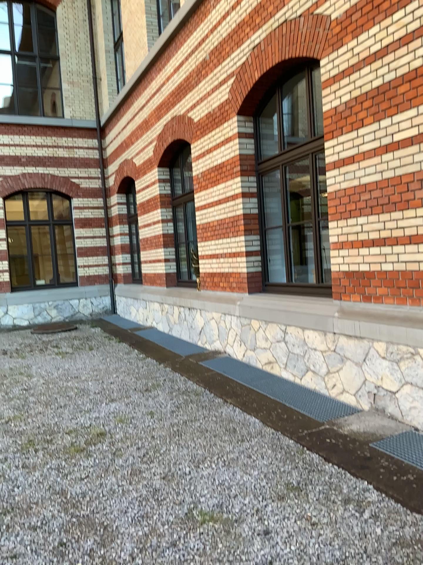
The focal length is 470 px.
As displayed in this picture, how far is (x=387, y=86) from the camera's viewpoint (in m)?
3.80

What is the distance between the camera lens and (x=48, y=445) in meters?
3.87

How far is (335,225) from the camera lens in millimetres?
4562

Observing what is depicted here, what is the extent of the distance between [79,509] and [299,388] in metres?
2.66

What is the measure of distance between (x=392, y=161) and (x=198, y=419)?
2.81 metres

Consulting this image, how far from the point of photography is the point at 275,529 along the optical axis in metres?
2.55

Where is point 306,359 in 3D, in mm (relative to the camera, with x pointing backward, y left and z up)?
(-4992, -1024, -892)

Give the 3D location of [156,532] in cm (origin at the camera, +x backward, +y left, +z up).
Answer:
(-260, 30, -142)

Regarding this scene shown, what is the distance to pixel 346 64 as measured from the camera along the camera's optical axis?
423cm

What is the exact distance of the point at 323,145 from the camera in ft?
14.8

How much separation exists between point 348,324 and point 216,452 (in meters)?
1.77

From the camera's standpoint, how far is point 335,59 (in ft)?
14.4

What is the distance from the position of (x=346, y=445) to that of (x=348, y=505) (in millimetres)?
767

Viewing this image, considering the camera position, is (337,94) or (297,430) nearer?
(297,430)

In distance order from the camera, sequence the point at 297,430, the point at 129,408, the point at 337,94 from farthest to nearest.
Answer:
the point at 129,408 > the point at 337,94 > the point at 297,430

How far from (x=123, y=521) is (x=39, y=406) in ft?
8.05

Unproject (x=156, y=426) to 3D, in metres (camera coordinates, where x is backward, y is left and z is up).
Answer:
(-4.18, 0.49, -1.34)

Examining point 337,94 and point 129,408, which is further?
point 129,408

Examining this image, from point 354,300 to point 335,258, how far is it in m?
0.48

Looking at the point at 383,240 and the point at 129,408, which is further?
the point at 129,408

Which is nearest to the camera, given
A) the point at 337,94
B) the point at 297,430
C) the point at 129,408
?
the point at 297,430

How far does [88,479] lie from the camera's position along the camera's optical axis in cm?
327

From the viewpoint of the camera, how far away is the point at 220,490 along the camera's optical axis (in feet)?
9.84
